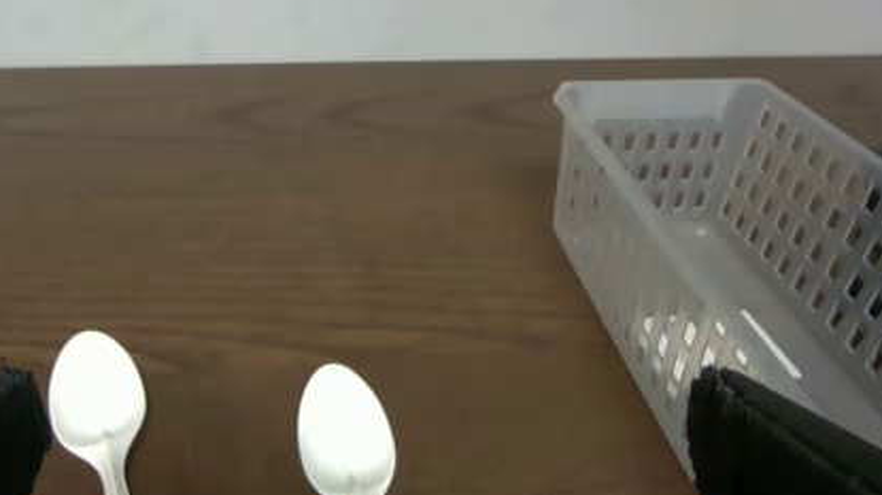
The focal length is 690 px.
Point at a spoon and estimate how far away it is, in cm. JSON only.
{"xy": [345, 440], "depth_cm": 27.6}
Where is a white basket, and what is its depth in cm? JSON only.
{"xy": [774, 264], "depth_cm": 37.5}
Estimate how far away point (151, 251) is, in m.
0.389
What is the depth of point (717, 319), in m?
0.241
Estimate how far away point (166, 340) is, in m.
0.332
